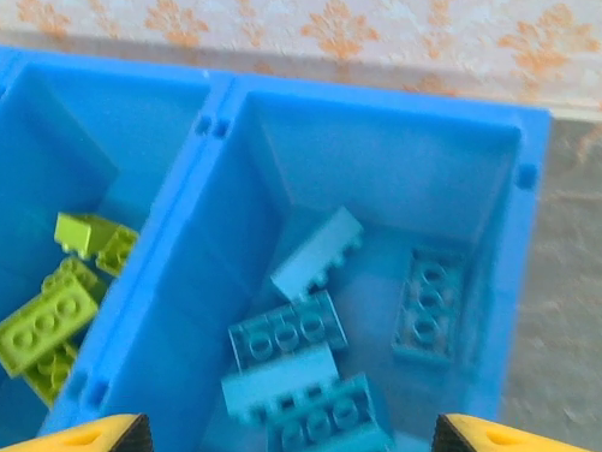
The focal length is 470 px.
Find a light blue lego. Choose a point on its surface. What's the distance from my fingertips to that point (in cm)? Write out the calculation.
Where the fingertips would meet: pixel (291, 436), depth: about 9.3 cm
Light blue lego: pixel (304, 269), depth: about 27.6 cm
Forward = object depth - fingertip depth = 27.6 - 9.3 = 18.3 cm
Right of the fingertips: about 0.8 cm
Down from the fingertips: about -2.9 cm
Total distance = sqrt(forward^2 + right^2 + down^2) = sqrt(18.3^2 + 0.8^2 + (-2.9)^2) = 18.5 cm
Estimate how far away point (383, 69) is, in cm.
36.9
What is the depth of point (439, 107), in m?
0.214
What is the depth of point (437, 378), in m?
0.266
